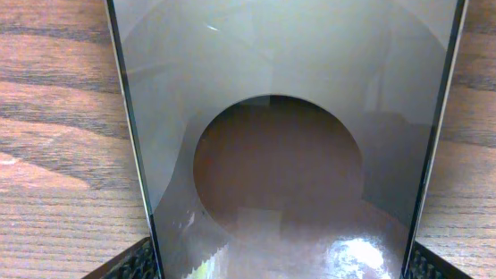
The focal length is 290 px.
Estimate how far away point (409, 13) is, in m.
0.07
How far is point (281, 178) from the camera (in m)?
0.08
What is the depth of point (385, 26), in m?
0.07
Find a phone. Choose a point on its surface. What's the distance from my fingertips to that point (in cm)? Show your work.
Where the fingertips would meet: pixel (285, 256), depth: about 9.5 cm
Phone: pixel (284, 85), depth: about 7.2 cm
Ahead = object depth - fingertip depth = 7.2 - 9.5 = -2.3 cm
Right of the fingertips: about 0.0 cm
Down from the fingertips: about -5.1 cm
Straight-line distance = sqrt(ahead^2 + right^2 + down^2) = sqrt((-2.3)^2 + 0.0^2 + (-5.1)^2) = 5.6 cm
